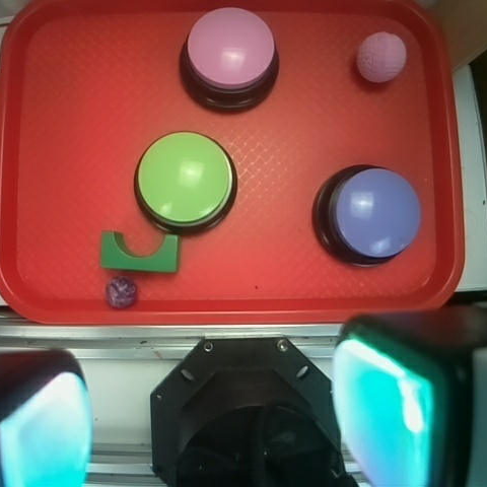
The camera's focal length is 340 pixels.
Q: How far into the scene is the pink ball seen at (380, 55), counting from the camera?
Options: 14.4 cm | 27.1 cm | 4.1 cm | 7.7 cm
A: 27.1 cm
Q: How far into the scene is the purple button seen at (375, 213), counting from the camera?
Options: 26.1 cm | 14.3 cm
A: 26.1 cm
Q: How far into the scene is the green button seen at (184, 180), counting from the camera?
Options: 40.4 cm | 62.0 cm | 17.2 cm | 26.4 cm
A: 26.4 cm
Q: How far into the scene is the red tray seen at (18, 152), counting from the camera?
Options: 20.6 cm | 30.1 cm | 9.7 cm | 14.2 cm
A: 30.1 cm
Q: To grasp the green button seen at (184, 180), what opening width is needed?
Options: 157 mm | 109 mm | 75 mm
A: 75 mm
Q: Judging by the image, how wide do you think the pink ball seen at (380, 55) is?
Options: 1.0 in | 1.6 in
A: 1.6 in
